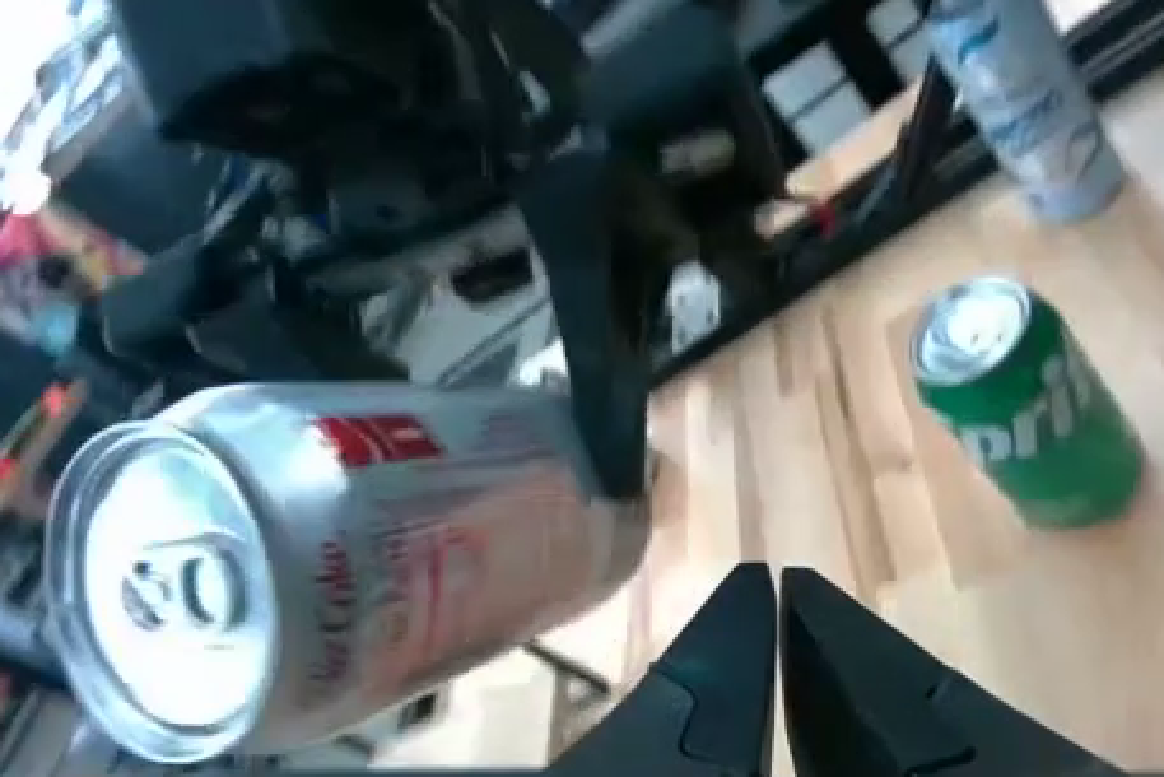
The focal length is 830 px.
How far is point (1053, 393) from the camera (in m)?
0.33
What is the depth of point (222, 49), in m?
0.17
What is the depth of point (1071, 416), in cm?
33.9
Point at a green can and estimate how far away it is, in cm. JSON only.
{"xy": [1012, 388], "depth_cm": 32.5}
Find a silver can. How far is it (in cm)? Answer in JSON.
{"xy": [322, 538], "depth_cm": 13.0}
